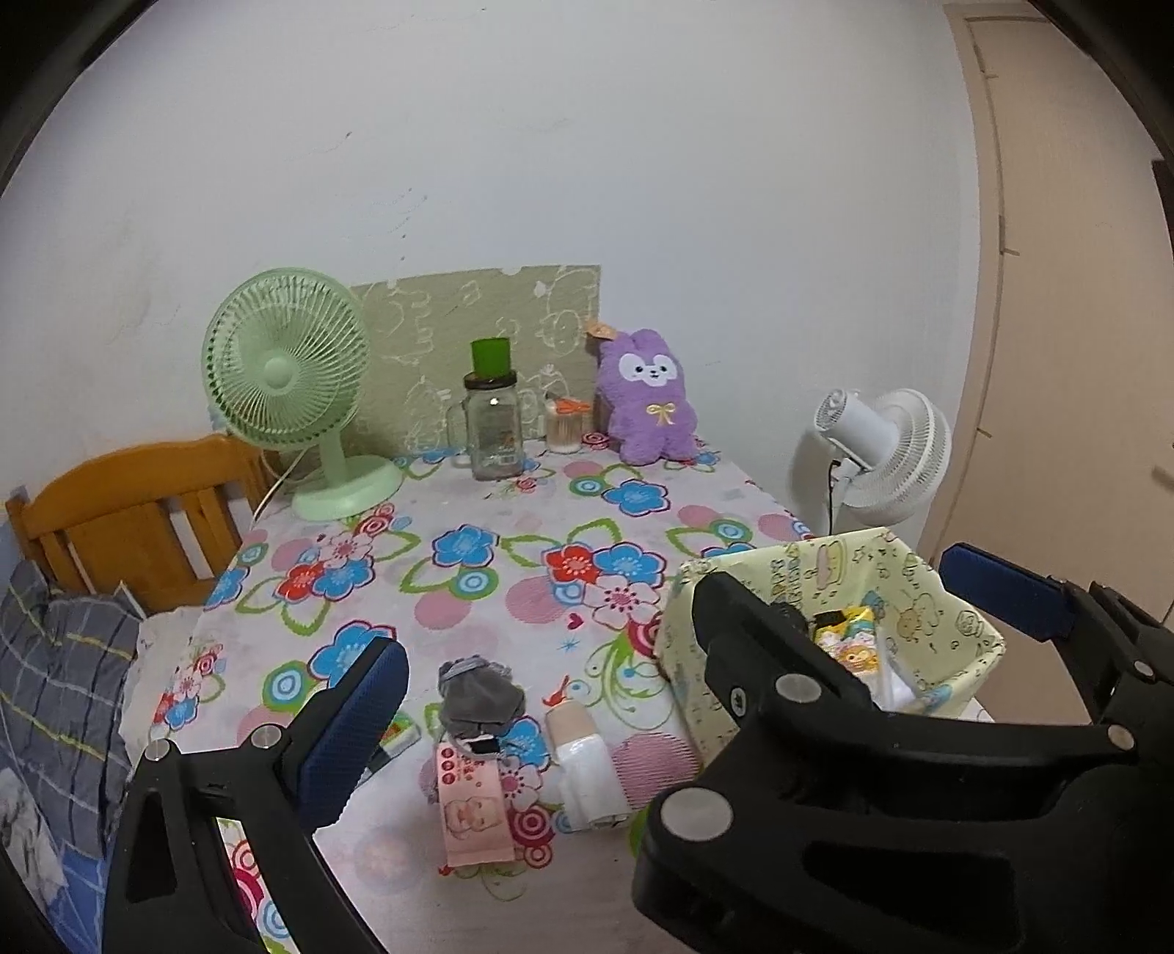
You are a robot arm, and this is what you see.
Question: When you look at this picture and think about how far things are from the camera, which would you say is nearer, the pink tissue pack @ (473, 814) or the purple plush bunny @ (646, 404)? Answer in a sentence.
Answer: Of the pink tissue pack @ (473, 814) and the purple plush bunny @ (646, 404), nearest the camera position is the pink tissue pack.

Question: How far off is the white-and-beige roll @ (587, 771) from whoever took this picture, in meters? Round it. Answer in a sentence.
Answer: Looking through the camera, the white-and-beige roll @ (587, 771) is about 0.24 m away.

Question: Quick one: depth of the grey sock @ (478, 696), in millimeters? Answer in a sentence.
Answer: The grey sock @ (478, 696) sits 270 mm from the camera.

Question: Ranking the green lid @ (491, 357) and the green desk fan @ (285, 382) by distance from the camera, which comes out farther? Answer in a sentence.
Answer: Of the green lid @ (491, 357) and the green desk fan @ (285, 382), the one sitting further away is the green lid.

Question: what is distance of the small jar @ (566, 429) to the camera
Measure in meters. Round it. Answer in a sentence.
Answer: Seen from the camera, the small jar @ (566, 429) lies at a depth of 0.67 m.

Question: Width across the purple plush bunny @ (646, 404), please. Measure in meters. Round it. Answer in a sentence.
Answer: The width across the purple plush bunny @ (646, 404) works out to 0.12 m.

